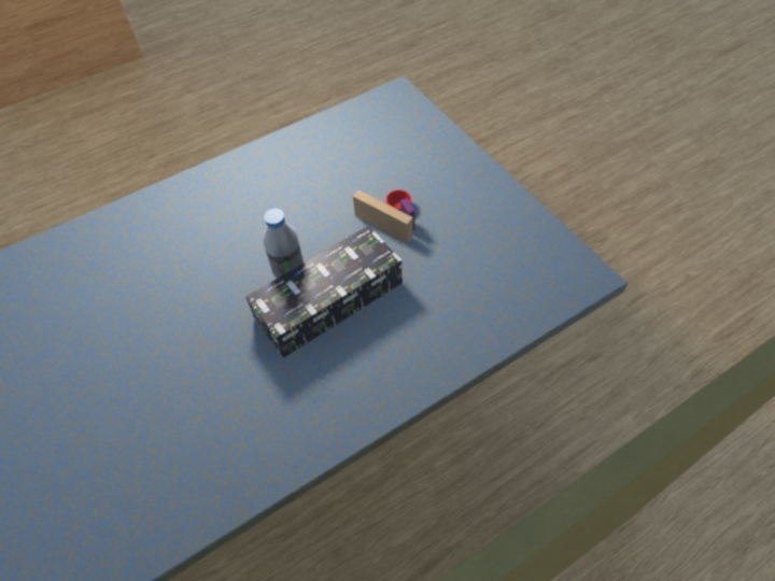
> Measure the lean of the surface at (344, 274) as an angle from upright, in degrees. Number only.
90
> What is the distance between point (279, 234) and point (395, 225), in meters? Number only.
0.234
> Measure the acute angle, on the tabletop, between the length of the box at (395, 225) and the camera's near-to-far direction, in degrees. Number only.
52
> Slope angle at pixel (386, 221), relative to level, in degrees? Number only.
89
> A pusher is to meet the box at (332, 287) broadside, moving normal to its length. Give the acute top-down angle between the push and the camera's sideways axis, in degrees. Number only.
56
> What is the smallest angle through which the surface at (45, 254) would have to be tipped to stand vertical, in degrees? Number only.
90
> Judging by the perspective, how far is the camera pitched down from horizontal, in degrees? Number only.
56
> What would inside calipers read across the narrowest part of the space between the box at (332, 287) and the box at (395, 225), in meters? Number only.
0.049
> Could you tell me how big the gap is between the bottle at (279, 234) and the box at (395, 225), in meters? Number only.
0.152
